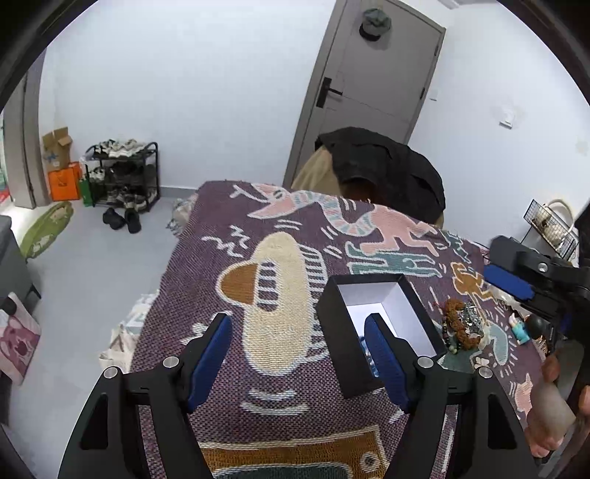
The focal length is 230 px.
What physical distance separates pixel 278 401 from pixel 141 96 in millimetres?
1881

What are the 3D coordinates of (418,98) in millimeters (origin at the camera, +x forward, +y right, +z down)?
(1253, 942, -1230)

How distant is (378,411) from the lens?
0.585ft

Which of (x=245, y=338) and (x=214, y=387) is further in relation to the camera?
(x=245, y=338)

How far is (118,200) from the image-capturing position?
4.246 ft

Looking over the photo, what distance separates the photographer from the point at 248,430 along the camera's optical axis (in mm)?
144

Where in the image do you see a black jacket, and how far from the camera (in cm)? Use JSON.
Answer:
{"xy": [384, 161], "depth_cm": 61.6}

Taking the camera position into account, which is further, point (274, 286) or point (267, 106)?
point (267, 106)

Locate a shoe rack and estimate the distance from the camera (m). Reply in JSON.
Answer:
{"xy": [123, 173], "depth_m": 1.220}

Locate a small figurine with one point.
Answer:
[520, 327]

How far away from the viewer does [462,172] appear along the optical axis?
1005 mm

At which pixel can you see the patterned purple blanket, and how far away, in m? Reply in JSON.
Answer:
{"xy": [229, 368], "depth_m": 0.184}

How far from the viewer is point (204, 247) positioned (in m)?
0.29

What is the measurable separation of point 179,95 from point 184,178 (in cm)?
66.1

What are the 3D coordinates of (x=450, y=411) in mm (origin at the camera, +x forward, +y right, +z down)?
(181, 188, 190)

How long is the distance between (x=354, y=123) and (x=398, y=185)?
106.5 cm

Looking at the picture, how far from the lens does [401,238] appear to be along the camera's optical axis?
0.46 meters

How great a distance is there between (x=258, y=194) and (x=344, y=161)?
0.975 feet

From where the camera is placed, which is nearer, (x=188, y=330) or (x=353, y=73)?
(x=188, y=330)

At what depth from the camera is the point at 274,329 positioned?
0.23m

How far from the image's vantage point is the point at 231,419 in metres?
0.15
